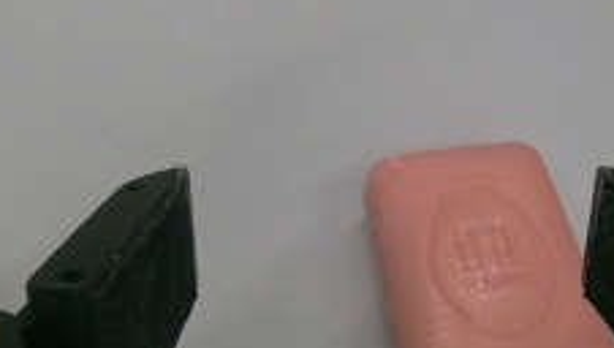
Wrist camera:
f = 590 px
Query: Locate the soap bar with one point.
Result: [493, 286]
Query: What's the camera depth reading for the spot at pixel [354, 224]? (in millimeters)
Result: 188
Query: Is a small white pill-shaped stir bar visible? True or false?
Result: False.
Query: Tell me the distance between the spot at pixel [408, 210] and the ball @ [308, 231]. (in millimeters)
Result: Not in view.
